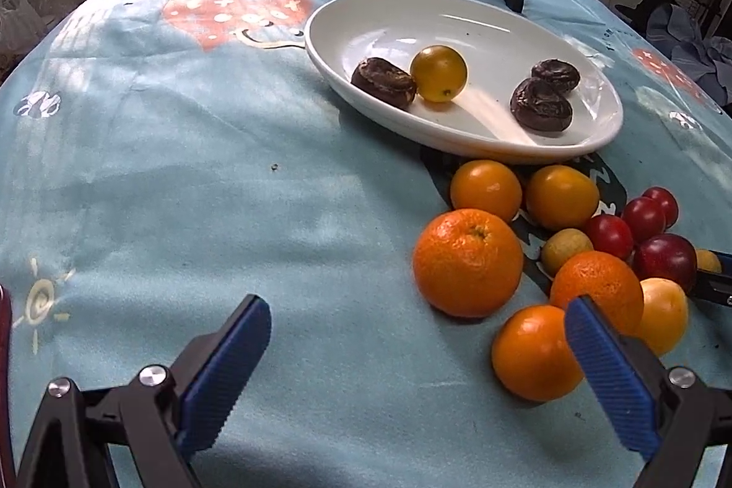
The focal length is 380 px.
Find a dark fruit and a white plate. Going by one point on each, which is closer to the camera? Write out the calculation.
Dark fruit: at (538, 106), depth ≈ 24.8 cm
White plate: at (390, 25), depth ≈ 33.1 cm
Comparison: 24.8 < 33.1
Answer: dark fruit
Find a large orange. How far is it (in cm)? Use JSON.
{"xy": [534, 363], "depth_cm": 12.1}
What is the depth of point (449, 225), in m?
0.150
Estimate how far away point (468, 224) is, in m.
0.149
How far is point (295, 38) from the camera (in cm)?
29.5
